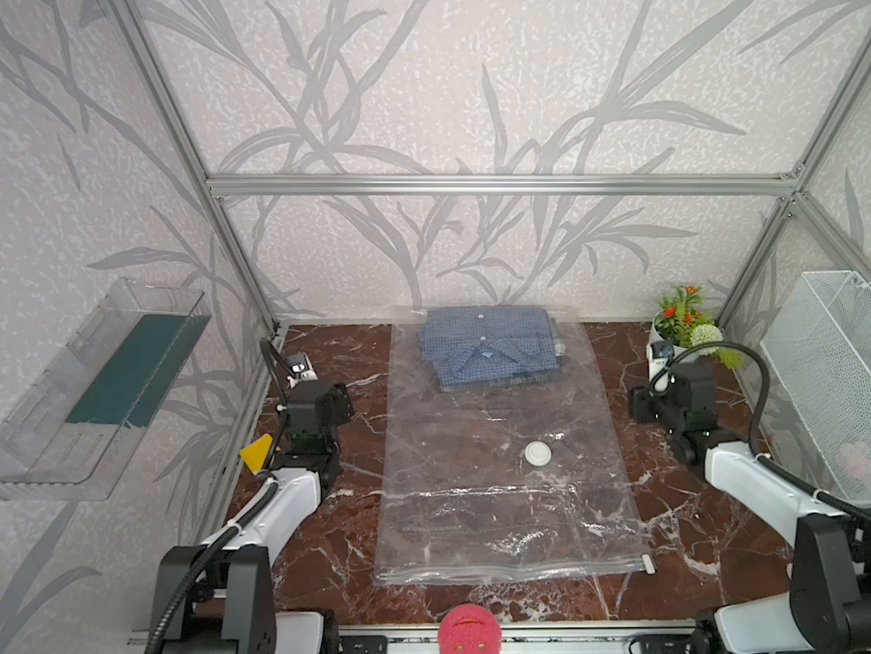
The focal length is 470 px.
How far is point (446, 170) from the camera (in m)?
0.960
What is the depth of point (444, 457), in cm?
99.7
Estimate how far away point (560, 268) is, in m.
1.153
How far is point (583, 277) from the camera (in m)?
1.173
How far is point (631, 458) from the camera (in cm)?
98.7
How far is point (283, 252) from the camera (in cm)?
110.4
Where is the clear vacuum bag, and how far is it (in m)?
(500, 462), 0.980 m
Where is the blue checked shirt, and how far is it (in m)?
(464, 345), 1.119 m
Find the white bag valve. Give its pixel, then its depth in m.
(537, 453), 0.975 m
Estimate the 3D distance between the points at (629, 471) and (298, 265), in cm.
87.9
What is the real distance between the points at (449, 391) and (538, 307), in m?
0.329
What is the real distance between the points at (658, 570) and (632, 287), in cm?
66.8
